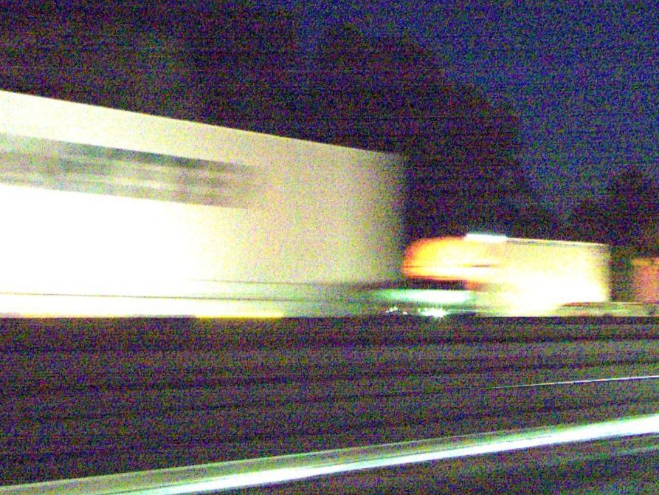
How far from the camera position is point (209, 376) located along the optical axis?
4062 mm

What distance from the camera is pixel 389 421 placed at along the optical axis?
4768 mm

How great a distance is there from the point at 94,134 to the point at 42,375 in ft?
26.2

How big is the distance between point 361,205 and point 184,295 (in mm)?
3906

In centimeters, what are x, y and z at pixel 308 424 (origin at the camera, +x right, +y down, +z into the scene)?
(-14, 105, 444)

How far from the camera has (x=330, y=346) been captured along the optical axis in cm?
469

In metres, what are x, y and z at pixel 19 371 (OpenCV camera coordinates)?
(-1.49, 0.57, 3.39)

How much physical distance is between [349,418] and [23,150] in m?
7.65

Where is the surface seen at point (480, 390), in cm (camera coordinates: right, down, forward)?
(105, 97, 515)

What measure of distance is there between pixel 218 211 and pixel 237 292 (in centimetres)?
134

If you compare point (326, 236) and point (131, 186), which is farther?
point (326, 236)

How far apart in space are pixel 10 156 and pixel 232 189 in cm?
353

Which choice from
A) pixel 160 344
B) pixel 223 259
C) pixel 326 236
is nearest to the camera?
pixel 160 344

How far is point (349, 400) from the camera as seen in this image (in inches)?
178

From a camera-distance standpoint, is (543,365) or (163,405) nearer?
(163,405)

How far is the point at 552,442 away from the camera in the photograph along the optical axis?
6.61 meters

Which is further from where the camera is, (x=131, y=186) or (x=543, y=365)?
(x=131, y=186)

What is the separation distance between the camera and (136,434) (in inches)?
149

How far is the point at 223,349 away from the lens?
3.99 meters

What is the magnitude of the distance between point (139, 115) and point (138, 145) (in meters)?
0.45

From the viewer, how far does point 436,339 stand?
5.20 metres

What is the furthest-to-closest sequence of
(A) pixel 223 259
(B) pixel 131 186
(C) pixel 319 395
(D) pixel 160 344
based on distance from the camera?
(A) pixel 223 259, (B) pixel 131 186, (C) pixel 319 395, (D) pixel 160 344

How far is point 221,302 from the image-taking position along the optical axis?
1199 cm
